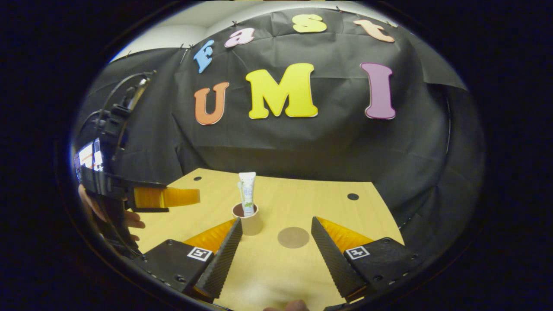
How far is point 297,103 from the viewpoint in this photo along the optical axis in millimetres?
601

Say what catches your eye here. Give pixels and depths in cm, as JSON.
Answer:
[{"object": "desktop", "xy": [328, 207], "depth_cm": 49.5}, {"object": "round brown coaster", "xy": [293, 236], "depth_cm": 37.1}, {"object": "cup", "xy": [251, 222], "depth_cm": 36.3}]

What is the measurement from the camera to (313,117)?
600 mm

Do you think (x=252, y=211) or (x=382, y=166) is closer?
(x=252, y=211)

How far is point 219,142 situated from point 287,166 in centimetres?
46.7

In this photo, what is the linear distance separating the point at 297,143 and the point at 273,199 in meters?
0.323

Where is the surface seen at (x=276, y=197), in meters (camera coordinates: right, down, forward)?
(-0.005, 0.194, 0.598)

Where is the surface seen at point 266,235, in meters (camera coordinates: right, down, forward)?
(-0.036, 0.281, 0.382)

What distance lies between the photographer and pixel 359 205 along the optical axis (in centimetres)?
47.6

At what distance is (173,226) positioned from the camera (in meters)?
0.364

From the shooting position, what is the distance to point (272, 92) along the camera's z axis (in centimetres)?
61.9

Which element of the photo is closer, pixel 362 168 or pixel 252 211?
pixel 252 211

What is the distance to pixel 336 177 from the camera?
2.226ft

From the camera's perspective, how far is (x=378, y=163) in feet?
1.868

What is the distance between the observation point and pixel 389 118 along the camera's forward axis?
17.90 inches

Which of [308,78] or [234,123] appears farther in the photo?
[234,123]

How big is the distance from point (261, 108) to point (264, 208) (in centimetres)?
54.7

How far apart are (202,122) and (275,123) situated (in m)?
0.573
